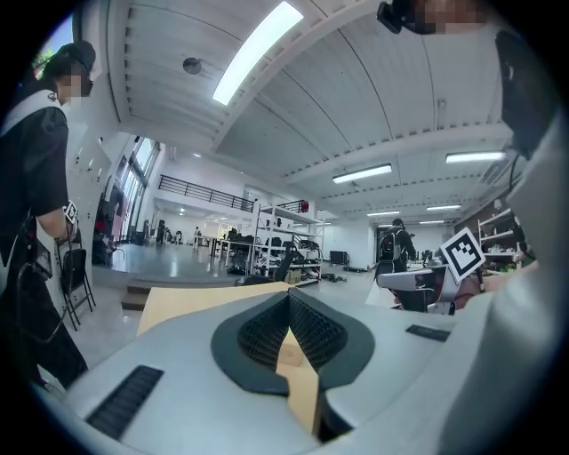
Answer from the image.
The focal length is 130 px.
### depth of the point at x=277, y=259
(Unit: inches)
106.4 in.

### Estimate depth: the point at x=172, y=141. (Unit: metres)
1.658 m.

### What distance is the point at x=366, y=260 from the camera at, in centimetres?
475.3 cm.

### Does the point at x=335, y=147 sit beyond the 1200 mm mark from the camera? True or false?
True.

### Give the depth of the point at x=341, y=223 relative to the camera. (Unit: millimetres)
5375 mm.

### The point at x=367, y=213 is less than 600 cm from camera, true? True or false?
True.

